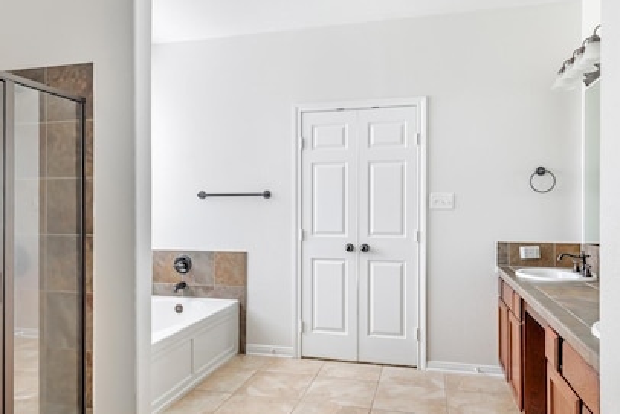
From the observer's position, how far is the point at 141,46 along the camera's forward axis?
8.57 feet

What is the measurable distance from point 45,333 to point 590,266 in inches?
126

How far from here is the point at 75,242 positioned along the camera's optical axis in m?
2.63

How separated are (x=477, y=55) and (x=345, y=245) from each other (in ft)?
5.63

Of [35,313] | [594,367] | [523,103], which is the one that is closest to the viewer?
[594,367]

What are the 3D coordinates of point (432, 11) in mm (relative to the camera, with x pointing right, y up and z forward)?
(897, 1442, 4010)

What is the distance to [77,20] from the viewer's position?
2616 mm

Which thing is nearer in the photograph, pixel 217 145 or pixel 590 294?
pixel 590 294

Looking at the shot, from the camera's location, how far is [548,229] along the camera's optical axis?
3994mm

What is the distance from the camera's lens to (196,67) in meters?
4.53

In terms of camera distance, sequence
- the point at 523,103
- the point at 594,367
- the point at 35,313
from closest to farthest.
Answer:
the point at 594,367 < the point at 35,313 < the point at 523,103

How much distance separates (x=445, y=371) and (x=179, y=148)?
8.98 ft

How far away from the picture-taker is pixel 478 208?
161 inches

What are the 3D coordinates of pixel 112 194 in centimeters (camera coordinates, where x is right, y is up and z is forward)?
(-98, 6, 262)

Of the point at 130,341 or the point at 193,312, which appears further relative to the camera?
the point at 193,312

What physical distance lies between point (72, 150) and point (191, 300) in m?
2.13

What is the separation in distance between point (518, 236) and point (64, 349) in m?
3.06

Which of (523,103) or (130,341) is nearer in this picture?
(130,341)

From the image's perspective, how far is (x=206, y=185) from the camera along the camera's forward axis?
4.54 m

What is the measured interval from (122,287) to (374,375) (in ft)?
6.98

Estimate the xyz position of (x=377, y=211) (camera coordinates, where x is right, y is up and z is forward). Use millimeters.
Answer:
(513, -29, 4252)

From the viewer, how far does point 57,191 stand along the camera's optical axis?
2536 mm

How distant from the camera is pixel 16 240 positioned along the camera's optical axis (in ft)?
7.60
